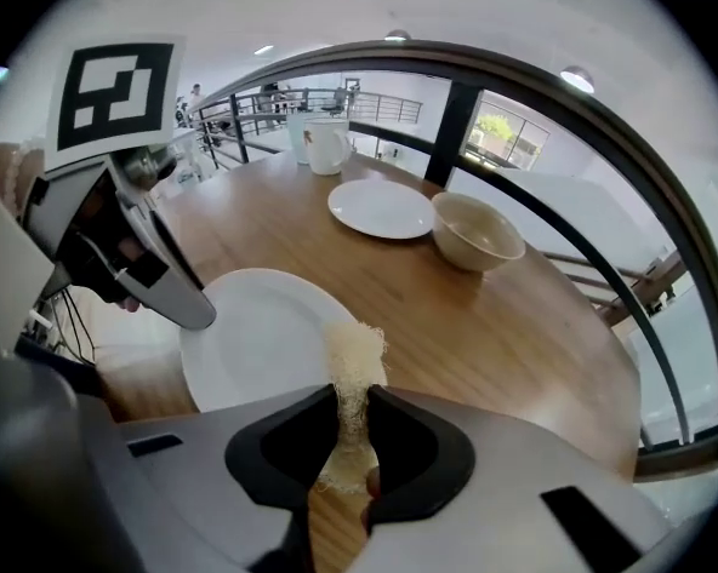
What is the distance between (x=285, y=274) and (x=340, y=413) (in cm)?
11.8

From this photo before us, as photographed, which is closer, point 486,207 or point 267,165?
point 486,207

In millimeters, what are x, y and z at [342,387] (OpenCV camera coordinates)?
(-9, 56, 94)

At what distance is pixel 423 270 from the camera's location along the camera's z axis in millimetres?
193

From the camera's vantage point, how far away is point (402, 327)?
151 mm

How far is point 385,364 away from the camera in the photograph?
0.132 m

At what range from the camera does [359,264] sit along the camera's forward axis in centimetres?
18.9

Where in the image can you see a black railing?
(545,116)

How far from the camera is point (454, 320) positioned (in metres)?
0.160

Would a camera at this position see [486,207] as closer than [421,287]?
No

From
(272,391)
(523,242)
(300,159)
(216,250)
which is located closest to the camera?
(272,391)

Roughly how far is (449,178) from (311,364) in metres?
0.466

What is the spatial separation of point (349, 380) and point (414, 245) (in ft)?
0.570

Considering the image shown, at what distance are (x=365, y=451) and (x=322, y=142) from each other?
1.246ft

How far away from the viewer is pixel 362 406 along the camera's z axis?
3.59 inches

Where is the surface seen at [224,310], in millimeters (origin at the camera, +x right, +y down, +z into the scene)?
(-114, 19, 137)

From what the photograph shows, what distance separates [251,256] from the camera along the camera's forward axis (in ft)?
0.609

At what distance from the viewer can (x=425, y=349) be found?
0.463 ft
